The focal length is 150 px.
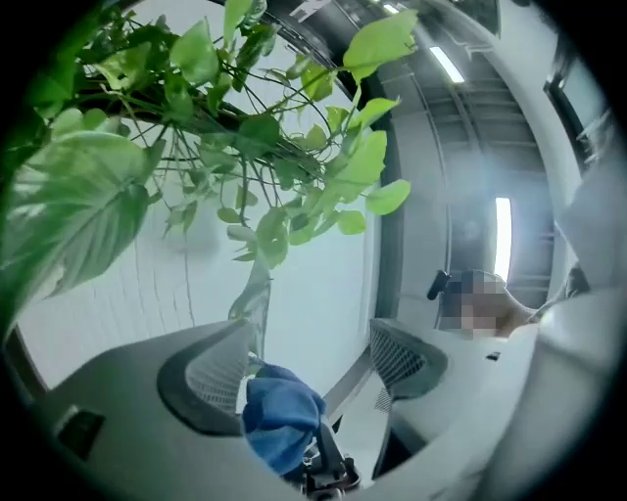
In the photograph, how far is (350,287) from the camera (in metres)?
1.466

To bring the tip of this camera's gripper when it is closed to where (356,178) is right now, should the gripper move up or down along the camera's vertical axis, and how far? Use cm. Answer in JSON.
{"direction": "up", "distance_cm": 16.8}

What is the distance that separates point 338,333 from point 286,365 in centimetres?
65.6

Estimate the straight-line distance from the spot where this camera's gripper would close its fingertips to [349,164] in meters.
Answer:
0.271

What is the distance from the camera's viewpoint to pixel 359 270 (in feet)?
5.270

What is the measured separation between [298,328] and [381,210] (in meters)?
0.916

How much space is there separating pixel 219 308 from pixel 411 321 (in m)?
2.273

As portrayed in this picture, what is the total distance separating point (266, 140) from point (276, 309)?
2.687ft

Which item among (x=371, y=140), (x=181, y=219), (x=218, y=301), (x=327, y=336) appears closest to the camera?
(x=371, y=140)

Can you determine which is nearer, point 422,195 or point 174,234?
point 174,234

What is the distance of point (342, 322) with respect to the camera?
4.585 feet

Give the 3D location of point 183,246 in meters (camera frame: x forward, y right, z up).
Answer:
(0.471, -0.503, 0.009)

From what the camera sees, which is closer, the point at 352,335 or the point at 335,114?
the point at 335,114

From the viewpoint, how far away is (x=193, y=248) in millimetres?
500

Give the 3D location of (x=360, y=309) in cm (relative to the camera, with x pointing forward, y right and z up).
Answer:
(170.4, 59.2, -76.2)

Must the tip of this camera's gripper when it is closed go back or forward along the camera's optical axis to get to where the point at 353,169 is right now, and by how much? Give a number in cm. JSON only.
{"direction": "forward", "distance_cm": 12.9}

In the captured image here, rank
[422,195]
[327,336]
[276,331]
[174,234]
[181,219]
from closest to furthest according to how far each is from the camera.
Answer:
[181,219]
[174,234]
[276,331]
[327,336]
[422,195]

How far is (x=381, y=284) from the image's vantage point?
2.018 meters

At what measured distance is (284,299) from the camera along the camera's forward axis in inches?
33.89

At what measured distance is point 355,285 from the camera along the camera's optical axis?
5.070 ft

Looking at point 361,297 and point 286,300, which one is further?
point 361,297

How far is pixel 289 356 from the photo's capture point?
90.0 centimetres

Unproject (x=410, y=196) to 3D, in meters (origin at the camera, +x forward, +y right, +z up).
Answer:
(1.669, 1.295, 0.688)

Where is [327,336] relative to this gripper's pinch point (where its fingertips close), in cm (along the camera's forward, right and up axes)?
(111.7, 13.3, -74.9)

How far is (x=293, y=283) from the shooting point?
0.906 metres

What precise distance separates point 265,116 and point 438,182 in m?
2.109

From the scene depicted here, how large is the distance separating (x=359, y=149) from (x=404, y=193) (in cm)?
19.5
